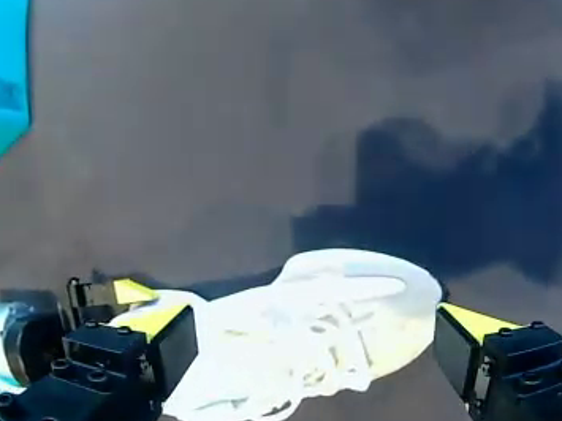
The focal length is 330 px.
Input: Estimate how far from the lens point <412, 323> is. No need to be exact.
Output: Roughly 188 mm.
Input: Say the depth of point <497, 53>. No need to be exact.
Output: Roughly 212 mm.
Input: Estimate how far from the lens point <249, 405> is. No need to be exact.
Output: Roughly 191 mm.
Input: Depth-wise, point <106, 299> or point <203, 409>: which comes first?
Output: Point <203, 409>.
Input: How far is point <249, 405> away from point <412, 323>? No need to be exact.
Output: Roughly 118 mm.
Input: Can you tell how far point <561, 92> is from the camera? No need to be exact.
Output: Roughly 201 mm.
